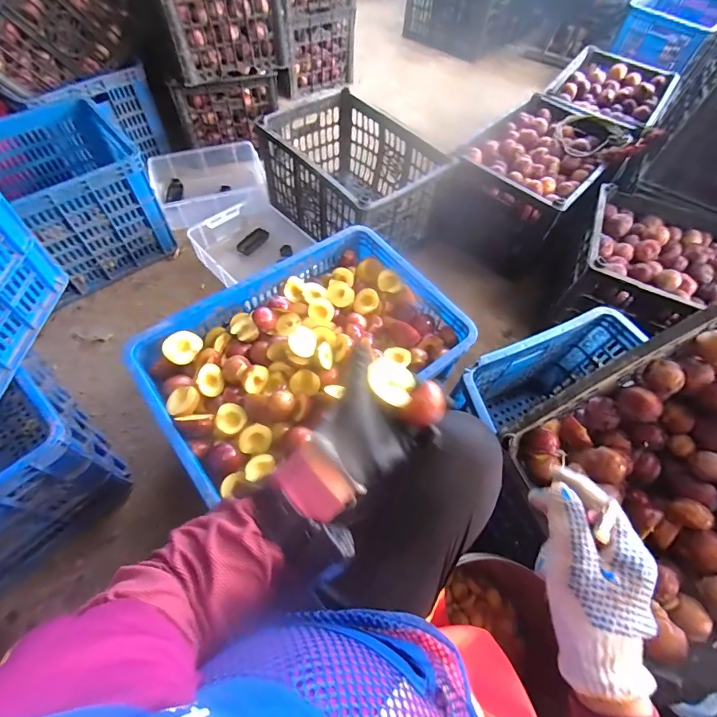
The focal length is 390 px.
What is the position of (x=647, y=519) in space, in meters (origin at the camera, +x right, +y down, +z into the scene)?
(0.405, 0.226, 0.540)

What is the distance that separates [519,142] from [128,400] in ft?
4.226

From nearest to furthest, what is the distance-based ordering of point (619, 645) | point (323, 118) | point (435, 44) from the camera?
1. point (619, 645)
2. point (323, 118)
3. point (435, 44)

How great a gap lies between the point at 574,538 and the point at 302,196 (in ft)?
3.516

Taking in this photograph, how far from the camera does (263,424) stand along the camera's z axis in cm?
63.4

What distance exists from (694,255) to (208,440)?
46.20 inches

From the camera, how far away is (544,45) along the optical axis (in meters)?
2.094

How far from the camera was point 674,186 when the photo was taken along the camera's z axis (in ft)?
3.304

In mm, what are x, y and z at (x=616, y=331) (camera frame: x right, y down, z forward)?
(520, -55, 776)

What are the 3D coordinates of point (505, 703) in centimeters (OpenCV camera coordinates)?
(17.5, 41.1, 45.8)

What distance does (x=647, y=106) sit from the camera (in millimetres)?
1266

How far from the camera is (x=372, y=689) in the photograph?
0.822ft

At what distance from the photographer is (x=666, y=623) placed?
474 millimetres

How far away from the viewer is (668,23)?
1.640 meters

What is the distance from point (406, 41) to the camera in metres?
2.082

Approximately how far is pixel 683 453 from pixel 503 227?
0.705 metres

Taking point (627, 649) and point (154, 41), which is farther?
point (154, 41)

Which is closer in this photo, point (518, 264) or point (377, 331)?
point (377, 331)

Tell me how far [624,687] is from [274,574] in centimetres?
26.6

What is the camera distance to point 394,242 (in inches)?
45.14

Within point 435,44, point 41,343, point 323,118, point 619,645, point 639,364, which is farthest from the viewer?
point 435,44

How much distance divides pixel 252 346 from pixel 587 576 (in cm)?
60.0
